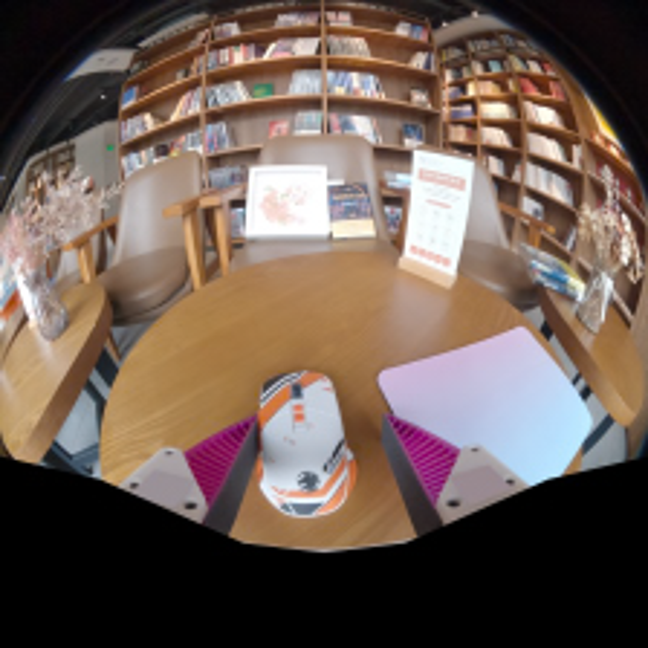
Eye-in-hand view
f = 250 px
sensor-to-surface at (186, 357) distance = 256 millimeters
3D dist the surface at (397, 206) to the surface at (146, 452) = 2022 millimeters
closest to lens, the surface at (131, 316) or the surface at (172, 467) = the surface at (172, 467)
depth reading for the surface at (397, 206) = 1752 millimeters
